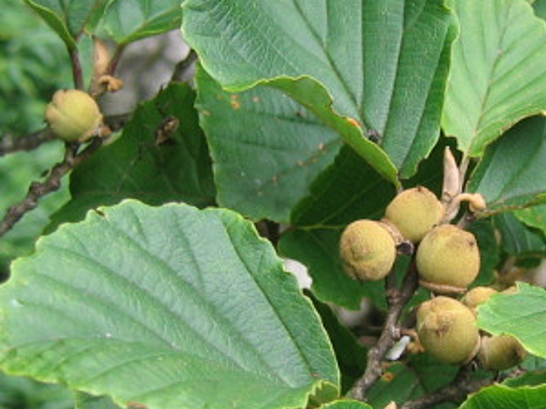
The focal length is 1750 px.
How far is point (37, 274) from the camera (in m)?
0.271
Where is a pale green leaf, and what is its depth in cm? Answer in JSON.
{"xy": [504, 68], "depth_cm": 33.4}
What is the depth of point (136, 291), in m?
0.280
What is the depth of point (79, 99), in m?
0.346
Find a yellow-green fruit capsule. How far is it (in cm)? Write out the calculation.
Location: (448, 260)
Edges: (444, 293), (451, 225)
Apparent size = sqrt((451 - 444)**2 + (293 - 225)**2) = 68 px
Physical size ~ 1.2 cm
Distance from the camera = focal length * physical size / apparent size = 1750 * 1.2 / 68 = 30.9 cm
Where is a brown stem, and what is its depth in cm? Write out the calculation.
Location: (386, 333)
Edges: (358, 398), (413, 260)
Apparent size = sqrt((413 - 358)**2 + (398 - 260)**2) = 149 px
Physical size ~ 2.5 cm
Distance from the camera = focal length * physical size / apparent size = 1750 * 2.5 / 149 = 29.4 cm
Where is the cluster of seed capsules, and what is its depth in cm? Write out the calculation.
Location: (435, 276)
Edges: (384, 214), (503, 369)
Apparent size = sqrt((503 - 384)**2 + (369 - 214)**2) = 195 px
Physical size ~ 3.3 cm
Distance from the camera = focal length * physical size / apparent size = 1750 * 3.3 / 195 = 29.6 cm
